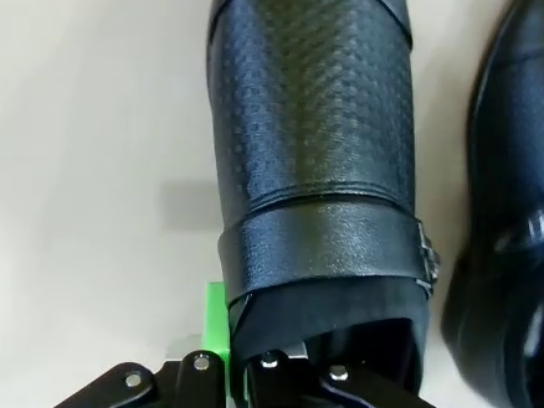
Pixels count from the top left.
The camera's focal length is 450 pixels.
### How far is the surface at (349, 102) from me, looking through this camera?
13.6 cm

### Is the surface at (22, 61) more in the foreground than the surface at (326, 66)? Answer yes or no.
no

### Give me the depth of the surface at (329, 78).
13.6 cm

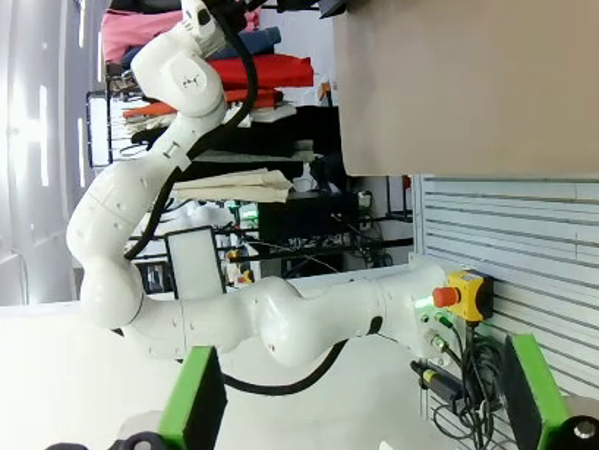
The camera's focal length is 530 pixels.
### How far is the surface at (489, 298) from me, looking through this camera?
92.9 cm

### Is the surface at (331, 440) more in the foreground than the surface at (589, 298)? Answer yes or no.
no

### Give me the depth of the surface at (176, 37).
90.3 cm

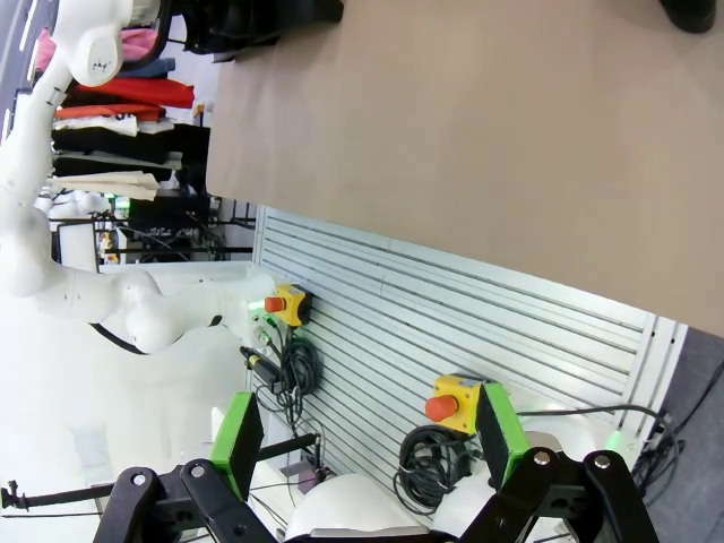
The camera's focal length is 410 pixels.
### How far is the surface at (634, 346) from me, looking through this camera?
45.6 cm

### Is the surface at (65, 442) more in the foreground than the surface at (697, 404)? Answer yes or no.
no

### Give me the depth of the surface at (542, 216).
41.7 cm

